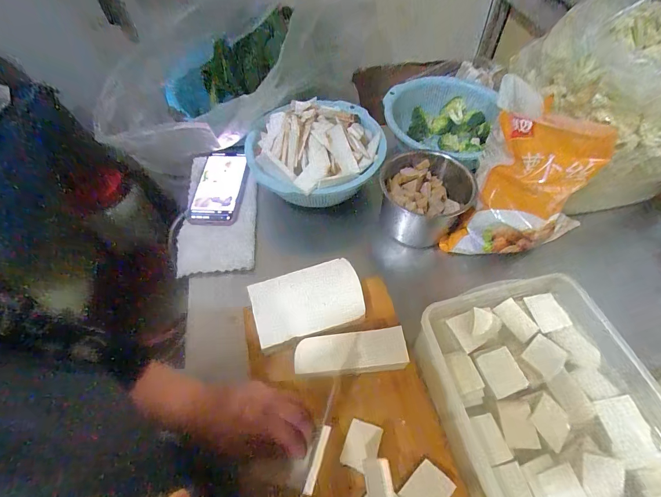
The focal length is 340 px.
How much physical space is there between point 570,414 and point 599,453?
36 mm

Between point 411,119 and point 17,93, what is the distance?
2.534ft

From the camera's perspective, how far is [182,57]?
713 mm

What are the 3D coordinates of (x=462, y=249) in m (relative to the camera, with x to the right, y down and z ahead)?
(0.201, 0.002, 0.520)

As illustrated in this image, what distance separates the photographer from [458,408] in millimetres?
350

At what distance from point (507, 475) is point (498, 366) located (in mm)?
98

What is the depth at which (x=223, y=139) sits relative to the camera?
56.1 cm

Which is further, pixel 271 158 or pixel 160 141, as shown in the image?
pixel 160 141

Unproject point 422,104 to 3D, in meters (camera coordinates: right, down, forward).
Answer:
(0.177, -0.277, 0.660)

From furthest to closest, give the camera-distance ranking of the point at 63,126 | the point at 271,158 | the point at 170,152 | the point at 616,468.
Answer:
1. the point at 63,126
2. the point at 170,152
3. the point at 271,158
4. the point at 616,468

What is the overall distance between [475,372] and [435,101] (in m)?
0.507

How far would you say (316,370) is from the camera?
39.5 centimetres

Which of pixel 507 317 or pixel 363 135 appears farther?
pixel 363 135

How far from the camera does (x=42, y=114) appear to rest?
0.701 metres

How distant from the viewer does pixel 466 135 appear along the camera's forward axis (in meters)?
0.647

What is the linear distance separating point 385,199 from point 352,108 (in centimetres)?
18.2

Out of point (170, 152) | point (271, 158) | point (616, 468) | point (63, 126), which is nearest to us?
point (616, 468)

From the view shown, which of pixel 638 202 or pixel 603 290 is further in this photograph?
pixel 638 202

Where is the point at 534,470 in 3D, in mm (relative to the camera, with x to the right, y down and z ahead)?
(189, 205, 317)

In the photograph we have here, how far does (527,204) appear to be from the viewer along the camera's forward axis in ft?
1.454

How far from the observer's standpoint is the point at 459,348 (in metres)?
0.379

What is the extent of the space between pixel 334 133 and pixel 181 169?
35.2 cm

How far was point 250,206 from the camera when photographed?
534mm
